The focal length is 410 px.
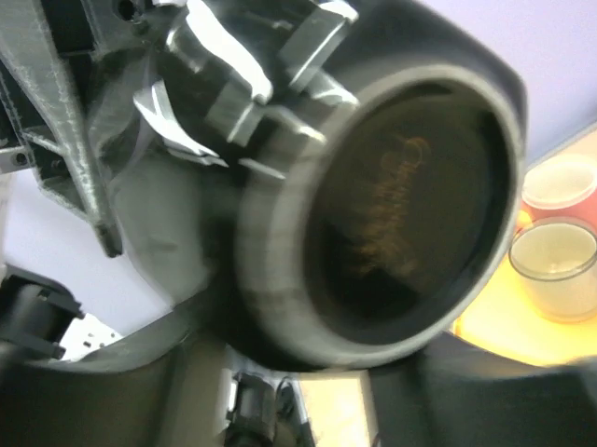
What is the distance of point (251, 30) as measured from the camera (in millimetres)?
75

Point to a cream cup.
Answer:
[561,270]

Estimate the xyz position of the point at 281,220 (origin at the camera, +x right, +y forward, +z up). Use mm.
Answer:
(-3, 71, 1)

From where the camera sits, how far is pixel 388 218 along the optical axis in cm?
7.9

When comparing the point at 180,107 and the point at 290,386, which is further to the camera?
the point at 290,386

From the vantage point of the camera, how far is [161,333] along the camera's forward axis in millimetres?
87

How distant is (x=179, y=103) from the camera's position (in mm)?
82

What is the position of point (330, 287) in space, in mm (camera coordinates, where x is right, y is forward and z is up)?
(6, 79, -12)

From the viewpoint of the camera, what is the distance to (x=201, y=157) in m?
0.080

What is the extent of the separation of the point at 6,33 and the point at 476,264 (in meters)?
0.153

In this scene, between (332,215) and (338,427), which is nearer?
(332,215)

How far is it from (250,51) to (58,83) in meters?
0.084

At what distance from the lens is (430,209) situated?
0.082m

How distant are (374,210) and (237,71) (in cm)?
3.6

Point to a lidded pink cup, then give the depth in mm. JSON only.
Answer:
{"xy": [562, 184], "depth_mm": 509}

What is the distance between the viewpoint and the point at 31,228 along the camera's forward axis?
2.017ft

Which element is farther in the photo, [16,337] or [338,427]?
[338,427]

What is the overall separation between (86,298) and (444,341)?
0.728 metres

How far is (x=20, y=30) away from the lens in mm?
128
